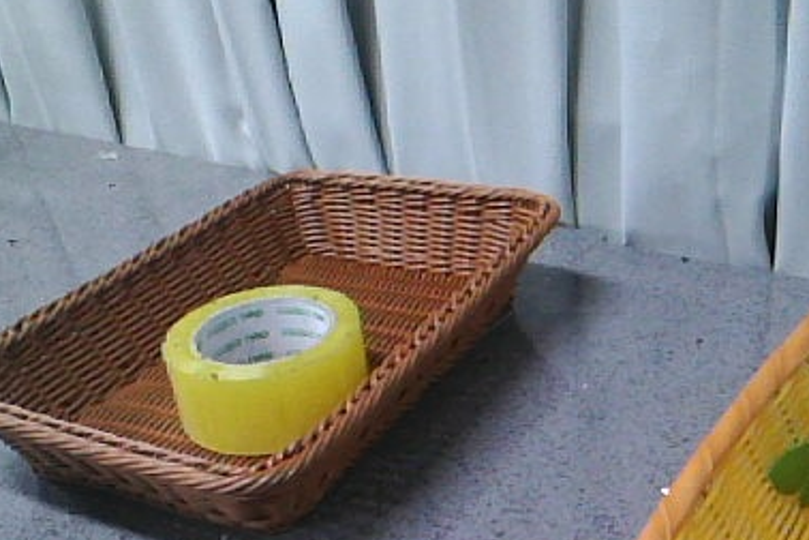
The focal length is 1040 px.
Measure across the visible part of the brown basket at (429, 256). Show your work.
True span: about 34.9 cm
Edge pixels: (55, 479), (545, 197)
Span in the image = sqrt((545 - 55)^2 + (479 - 197)^2) = 565 px
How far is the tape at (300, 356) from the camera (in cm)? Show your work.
True span: about 10.6 cm
Edge pixels: (176, 395), (363, 342)
Span in the image = sqrt((363 - 176)^2 + (395 - 342)^2) = 194 px
Distance from the camera = focal length * true span / span in the image = 1040 * 10.6 / 194 = 56.8 cm
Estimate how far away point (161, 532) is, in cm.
54.5
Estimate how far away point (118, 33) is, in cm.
100.6
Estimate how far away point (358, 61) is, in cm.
87.0
